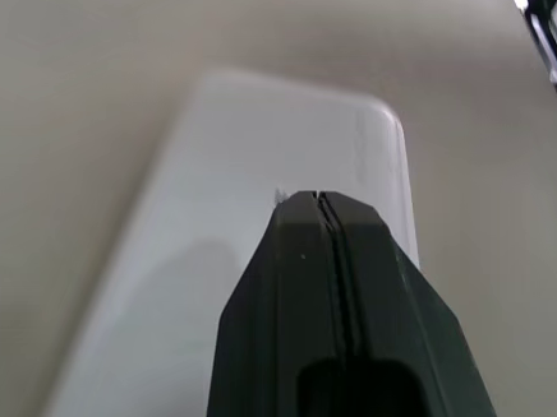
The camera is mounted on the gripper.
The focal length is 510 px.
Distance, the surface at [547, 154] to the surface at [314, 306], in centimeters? The distance is about 17.7 cm.
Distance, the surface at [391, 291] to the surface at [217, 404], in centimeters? The distance is about 2.6 cm.
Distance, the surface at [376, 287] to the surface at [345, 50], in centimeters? The distance is about 18.0 cm.
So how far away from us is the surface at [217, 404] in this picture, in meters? Its depth is about 0.060 m.
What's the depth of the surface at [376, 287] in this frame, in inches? Looks like 2.6 in.
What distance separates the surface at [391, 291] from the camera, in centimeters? The surface at [391, 291] sits about 6.6 cm away.
